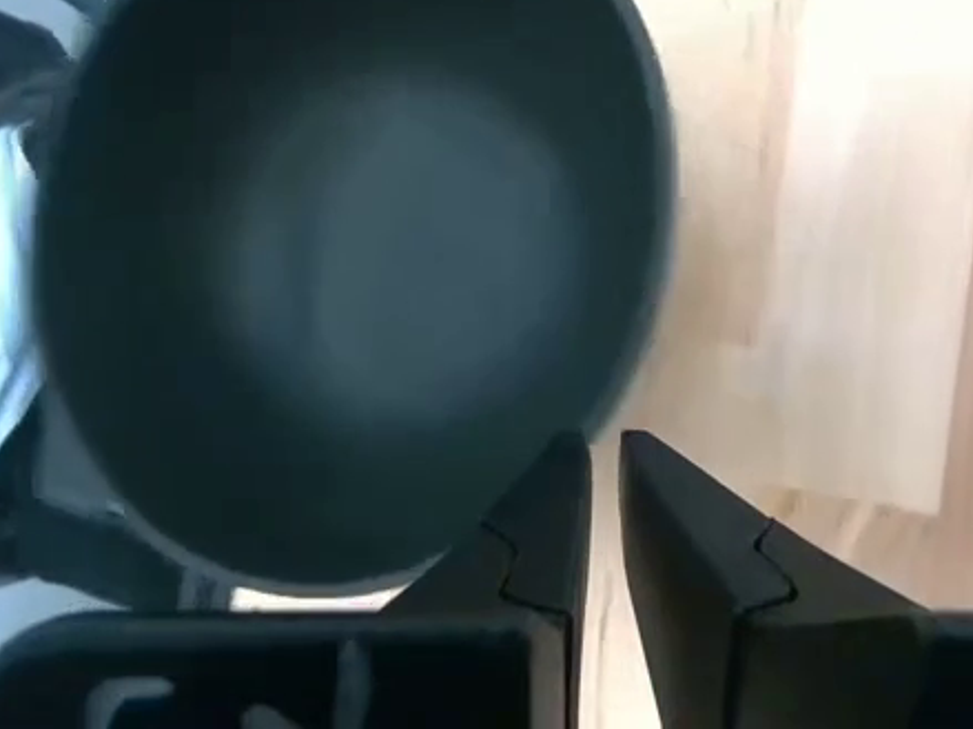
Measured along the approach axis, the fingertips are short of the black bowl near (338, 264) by 0.097 m.
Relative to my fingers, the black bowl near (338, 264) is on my left.
